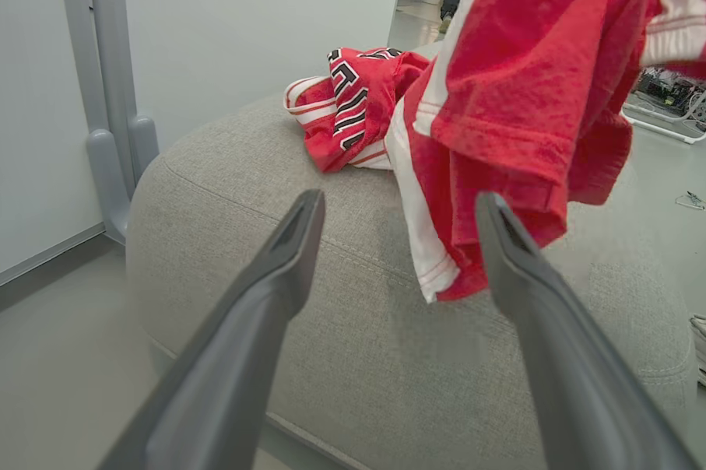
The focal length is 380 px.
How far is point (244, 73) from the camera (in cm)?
77.4
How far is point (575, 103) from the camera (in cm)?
15.7
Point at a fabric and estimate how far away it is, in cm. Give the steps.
Pixel: (342, 103)
Opposite edges: (323, 170), (365, 51)
Span in the image = √((365 − 323)² + (170 − 51)²) = 126 px
True span ≈ 11.3 cm
Depth = focal length × true span / span in the image = 380 × 11.3 / 126 = 34.1 cm
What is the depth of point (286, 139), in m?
0.383
